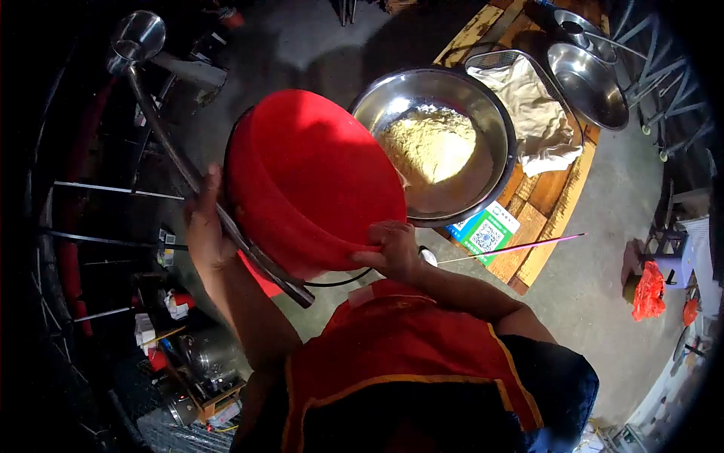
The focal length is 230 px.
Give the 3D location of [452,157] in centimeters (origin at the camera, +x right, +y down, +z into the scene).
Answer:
(17.8, -17.0, 50.6)

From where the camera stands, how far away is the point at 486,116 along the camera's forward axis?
50.9 cm

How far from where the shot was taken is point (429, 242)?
131.6 centimetres

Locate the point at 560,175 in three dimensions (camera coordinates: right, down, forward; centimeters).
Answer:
(51.2, -15.1, 48.1)

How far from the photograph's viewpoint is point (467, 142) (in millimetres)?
500

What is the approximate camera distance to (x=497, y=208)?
1.767 ft

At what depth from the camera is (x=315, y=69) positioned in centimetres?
156.7

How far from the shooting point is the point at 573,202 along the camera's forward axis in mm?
473

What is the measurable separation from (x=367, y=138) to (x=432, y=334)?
369mm

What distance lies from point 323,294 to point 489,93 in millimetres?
1476

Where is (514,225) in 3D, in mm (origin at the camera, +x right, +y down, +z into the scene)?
(354, -10, 522)

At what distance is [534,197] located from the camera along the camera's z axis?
50.8cm

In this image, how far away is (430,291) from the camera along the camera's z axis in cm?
32.4

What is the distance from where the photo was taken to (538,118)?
18.99 inches

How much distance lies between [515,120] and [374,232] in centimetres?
53.8

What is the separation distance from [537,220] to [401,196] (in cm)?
39.1
